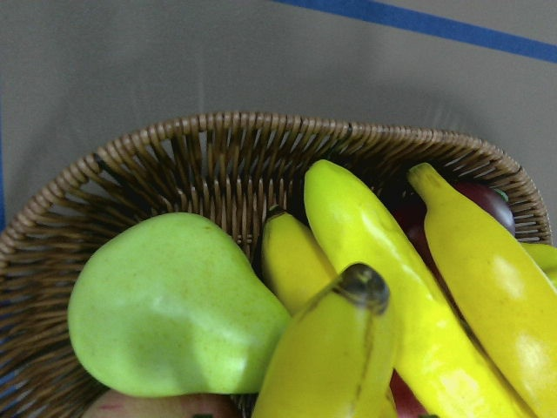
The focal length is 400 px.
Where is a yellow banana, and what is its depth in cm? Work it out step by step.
Pixel: (506, 298)
Opposite edges: (459, 308), (532, 259)
Size in pixels = √((532 − 459)² + (308 − 259)²) = 88 px
Physical size ≈ 3.2 cm
Depth = focal length × physical size ÷ size in pixels = 400 × 3.2 ÷ 88 = 14.5 cm
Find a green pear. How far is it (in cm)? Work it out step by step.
Pixel: (172, 315)
Opposite edges: (68, 308), (278, 300)
Size in pixels = √((278 − 68)² + (308 − 300)²) = 210 px
Physical size ≈ 7.8 cm
Depth = focal length × physical size ÷ size in pixels = 400 × 7.8 ÷ 210 = 14.9 cm
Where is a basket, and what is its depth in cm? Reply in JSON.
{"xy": [224, 165], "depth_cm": 18.8}
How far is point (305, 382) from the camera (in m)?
0.113
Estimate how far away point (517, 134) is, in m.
0.263
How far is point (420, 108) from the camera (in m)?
0.234
